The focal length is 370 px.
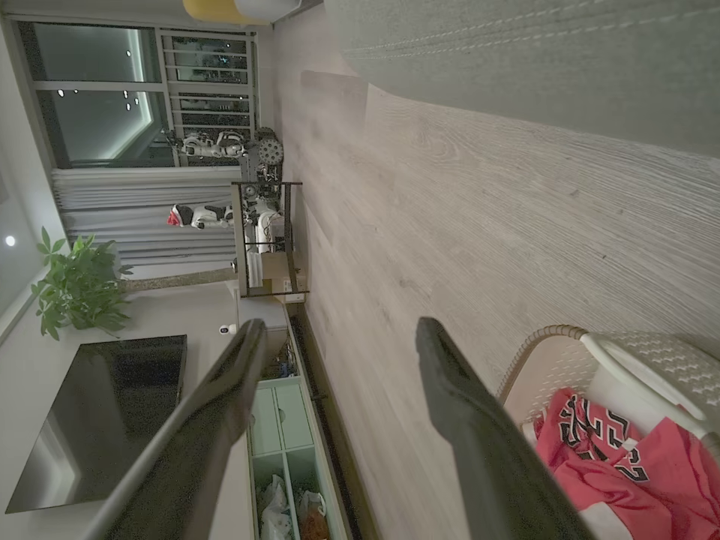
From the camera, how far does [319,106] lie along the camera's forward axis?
6.158 feet

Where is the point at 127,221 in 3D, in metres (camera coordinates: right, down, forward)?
(-2.343, -0.486, 3.664)

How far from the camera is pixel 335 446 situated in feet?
7.26

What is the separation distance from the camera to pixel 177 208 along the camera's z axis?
3.28 m

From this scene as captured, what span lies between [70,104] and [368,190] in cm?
366.3

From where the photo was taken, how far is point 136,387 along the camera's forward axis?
245.4 centimetres

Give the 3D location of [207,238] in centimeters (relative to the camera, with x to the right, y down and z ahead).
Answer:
(-159.2, -32.0, 385.2)

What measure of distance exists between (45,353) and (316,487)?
251.2cm

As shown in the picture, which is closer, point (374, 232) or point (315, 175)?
point (374, 232)

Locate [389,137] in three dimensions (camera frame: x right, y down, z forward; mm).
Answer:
(86, -384, 1104)

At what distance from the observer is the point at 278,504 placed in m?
1.55

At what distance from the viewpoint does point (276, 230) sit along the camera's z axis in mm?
3086

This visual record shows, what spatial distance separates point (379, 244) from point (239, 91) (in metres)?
3.18

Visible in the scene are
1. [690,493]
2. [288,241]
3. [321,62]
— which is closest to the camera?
[690,493]

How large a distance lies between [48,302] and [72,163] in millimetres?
1434

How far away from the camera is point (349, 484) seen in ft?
6.47

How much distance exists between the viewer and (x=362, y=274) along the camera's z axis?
1455 mm

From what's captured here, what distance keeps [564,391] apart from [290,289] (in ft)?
7.11

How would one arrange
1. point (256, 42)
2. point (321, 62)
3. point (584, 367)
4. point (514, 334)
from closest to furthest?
point (584, 367), point (514, 334), point (321, 62), point (256, 42)

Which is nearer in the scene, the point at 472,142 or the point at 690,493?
the point at 690,493

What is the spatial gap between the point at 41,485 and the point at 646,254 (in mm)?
2751

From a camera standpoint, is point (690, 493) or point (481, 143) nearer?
point (690, 493)

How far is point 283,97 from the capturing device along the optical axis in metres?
2.89
